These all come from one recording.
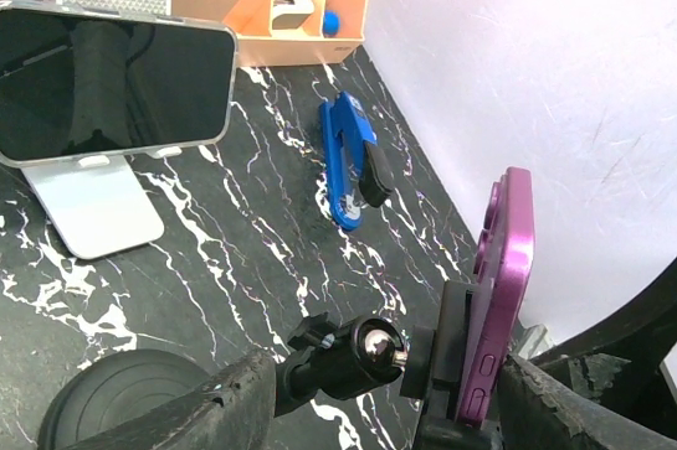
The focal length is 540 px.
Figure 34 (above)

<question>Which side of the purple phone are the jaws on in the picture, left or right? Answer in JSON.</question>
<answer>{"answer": "left"}</answer>
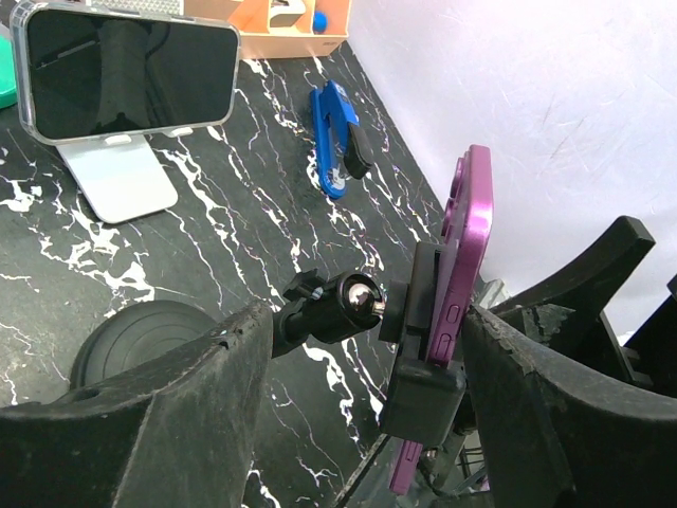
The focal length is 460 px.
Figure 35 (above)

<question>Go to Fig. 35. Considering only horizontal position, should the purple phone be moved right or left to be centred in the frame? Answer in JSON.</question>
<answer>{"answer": "left"}</answer>
